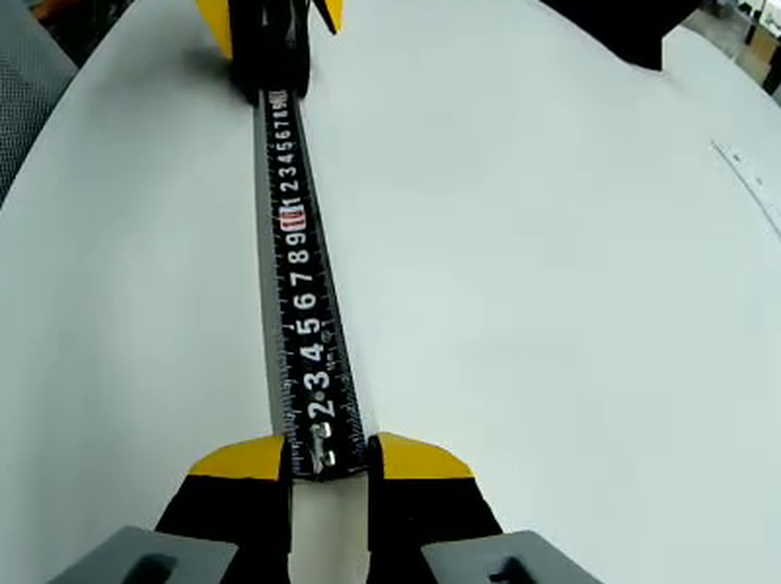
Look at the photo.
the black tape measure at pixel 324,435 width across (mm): 23
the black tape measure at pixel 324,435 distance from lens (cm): 11.5
